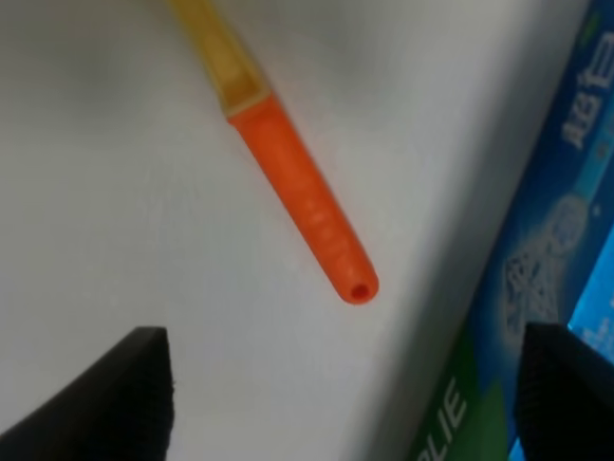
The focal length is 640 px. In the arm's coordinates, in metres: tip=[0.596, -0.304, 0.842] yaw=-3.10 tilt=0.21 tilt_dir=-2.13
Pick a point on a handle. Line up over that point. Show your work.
Handle: pixel (308, 208)
Going straight down, the gripper lands at: (308, 245)
Error right in the picture ≈ 0.000 m
Error up in the picture ≈ 0.013 m
Picture right, in the arm's axes = (cos(yaw), sin(yaw)) = (cos(-3.10), sin(-3.10)) = (-0.999, -0.042)
Picture up, in the arm's axes = (-sin(yaw), cos(yaw)) = (0.042, -0.999)
Move = error right × picture right + error up × picture up = 0.000 × (-0.999, -0.042) + 0.013 × (0.042, -0.999) = (0.001, -0.013) m
New position = tip + move = (0.596, -0.304) + (0.001, -0.013) = (0.597, -0.317) m
Distance to move = √(0.001² + (-0.013)²) = 0.013 m
Lined up to begin with (within 0.02 m)? 0.013 < 0.02, so yes
